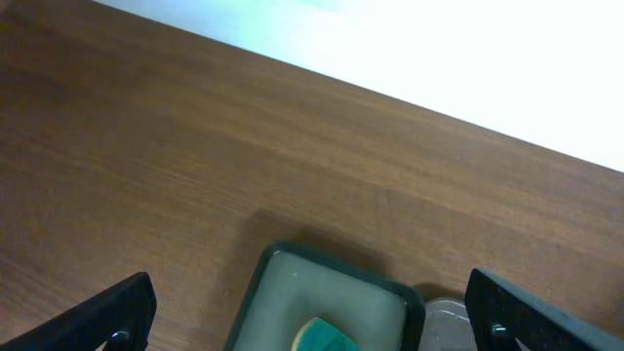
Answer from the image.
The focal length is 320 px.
What left-right shift would put the TCP in line with the green sponge at pixel (319, 336)?
right: 0.7 cm
What's the along-axis gap between the gripper tips and the green sponge at pixel (319, 336)?
A: 25.7 cm
B: 43.8 cm
C: 15.1 cm
D: 8.9 cm
C
Using the camera on the wrist, should the hand be nudged up or down to point right at the green sponge at pixel (319, 336)?
A: up
B: down
B
